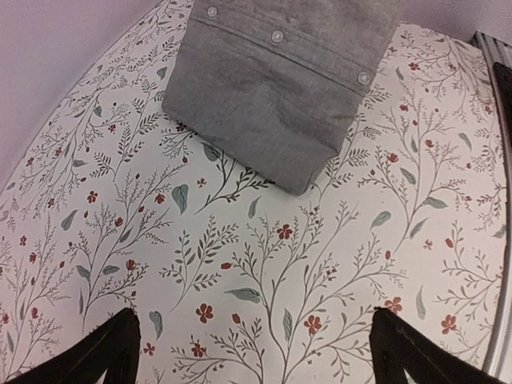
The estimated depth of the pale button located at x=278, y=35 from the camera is 22.3 cm.
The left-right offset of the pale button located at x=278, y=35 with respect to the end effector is 2.1 cm to the right.
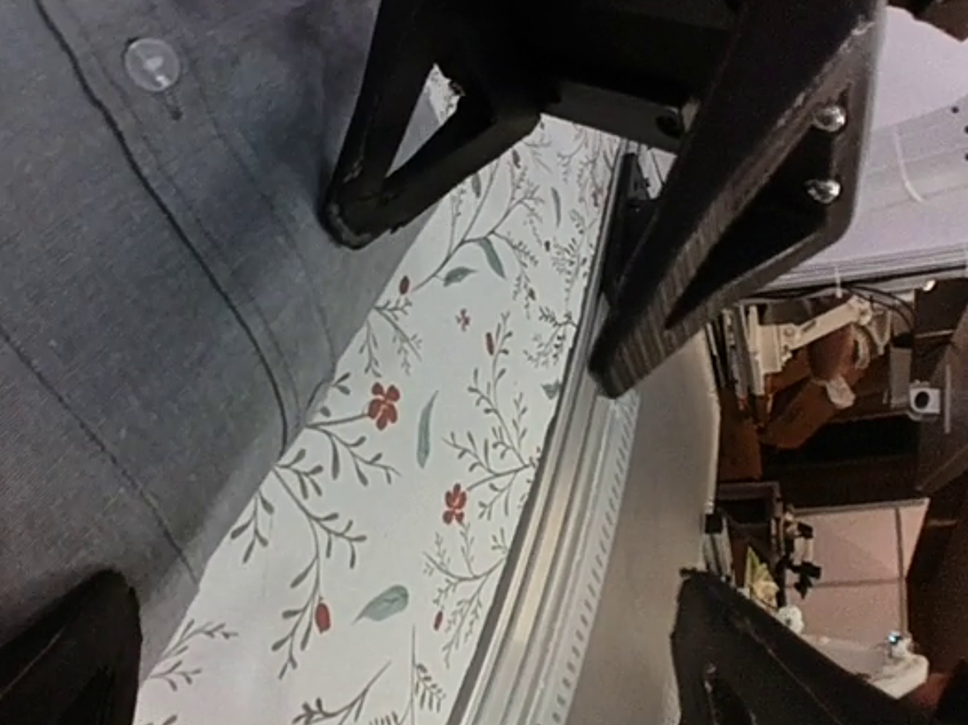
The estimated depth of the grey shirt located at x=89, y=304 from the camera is 10.0 cm.
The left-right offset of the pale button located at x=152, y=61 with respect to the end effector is 5.3 cm to the left.
